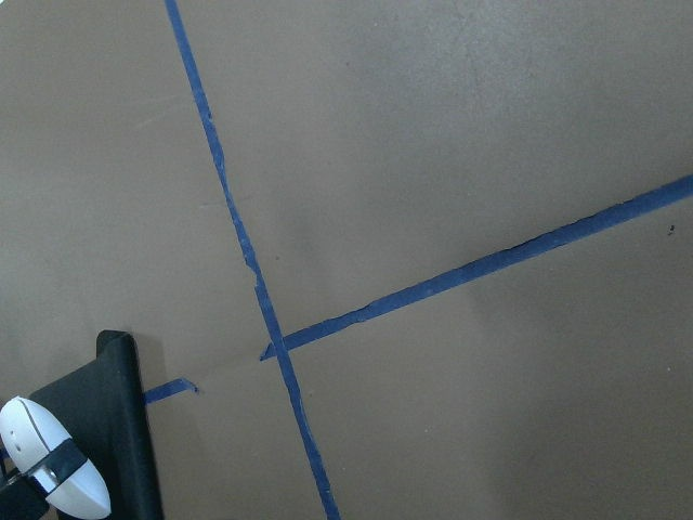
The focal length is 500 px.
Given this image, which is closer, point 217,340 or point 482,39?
point 482,39

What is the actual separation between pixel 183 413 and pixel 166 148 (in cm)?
20.5

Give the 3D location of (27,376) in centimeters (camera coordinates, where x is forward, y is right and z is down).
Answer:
(45.4, -29.2, 10.8)

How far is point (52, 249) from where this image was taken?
444 mm

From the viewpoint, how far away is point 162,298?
1.285ft

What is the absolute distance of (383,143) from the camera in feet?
1.052

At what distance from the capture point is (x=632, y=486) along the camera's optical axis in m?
0.261

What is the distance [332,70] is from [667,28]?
0.631 ft

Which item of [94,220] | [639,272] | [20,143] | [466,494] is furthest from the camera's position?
[20,143]

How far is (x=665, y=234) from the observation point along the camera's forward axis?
25.8 centimetres

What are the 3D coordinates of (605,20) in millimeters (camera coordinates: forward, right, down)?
(270, 140, -129)

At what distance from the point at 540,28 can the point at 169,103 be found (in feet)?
0.893

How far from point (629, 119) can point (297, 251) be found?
0.212 metres

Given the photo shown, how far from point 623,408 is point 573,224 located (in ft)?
0.331

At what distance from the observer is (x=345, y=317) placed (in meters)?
0.329

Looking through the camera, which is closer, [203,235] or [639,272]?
[639,272]

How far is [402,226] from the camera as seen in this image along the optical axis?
315 mm

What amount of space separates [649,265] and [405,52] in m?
0.188

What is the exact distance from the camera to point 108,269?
16.38 inches

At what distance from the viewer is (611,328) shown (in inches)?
10.51

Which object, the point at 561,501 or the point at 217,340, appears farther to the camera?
the point at 217,340

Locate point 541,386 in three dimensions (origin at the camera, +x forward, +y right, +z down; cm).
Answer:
(28.0, 10.9, 7.2)

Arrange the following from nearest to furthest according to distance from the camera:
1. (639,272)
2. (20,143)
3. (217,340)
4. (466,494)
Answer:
(639,272)
(466,494)
(217,340)
(20,143)
